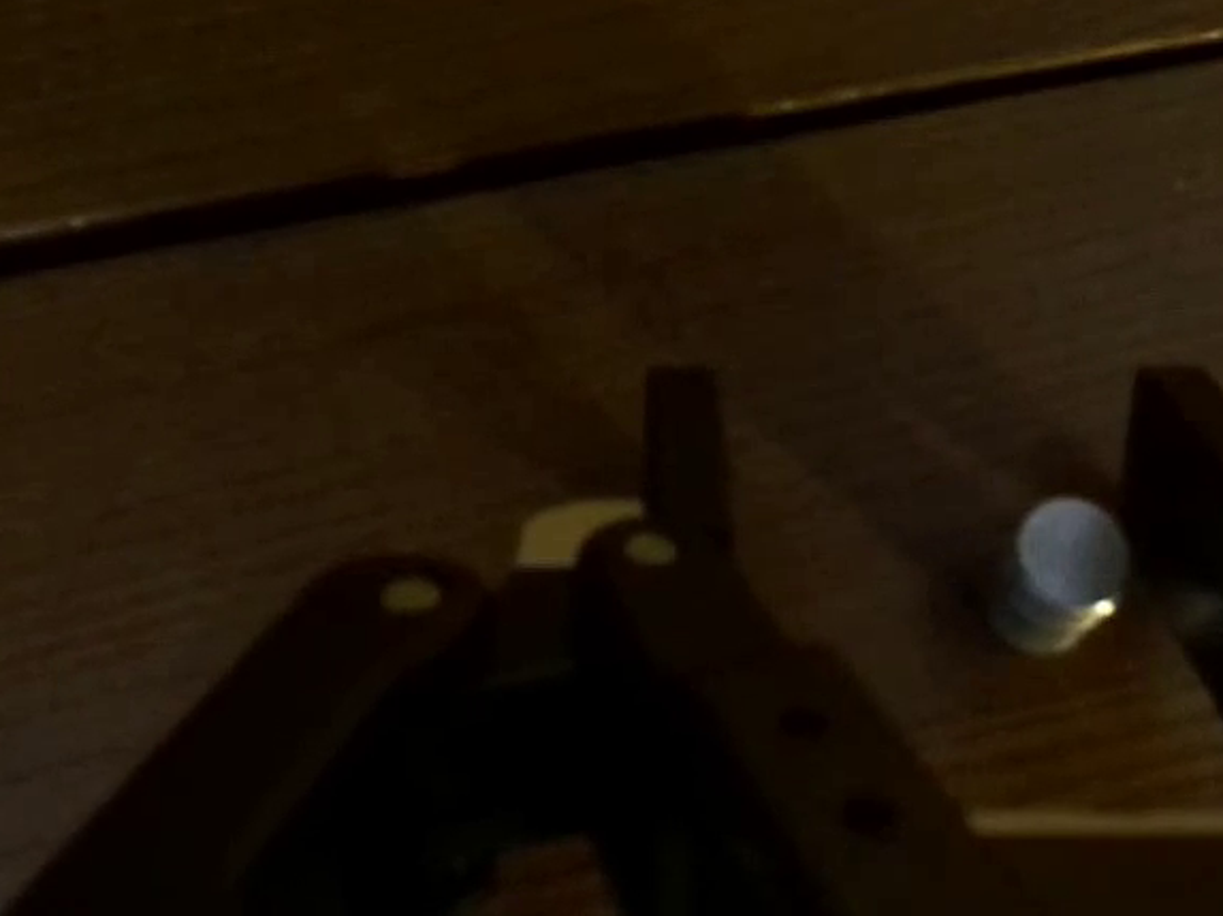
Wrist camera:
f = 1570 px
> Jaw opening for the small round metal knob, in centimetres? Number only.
1.2
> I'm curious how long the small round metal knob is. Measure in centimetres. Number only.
1.7
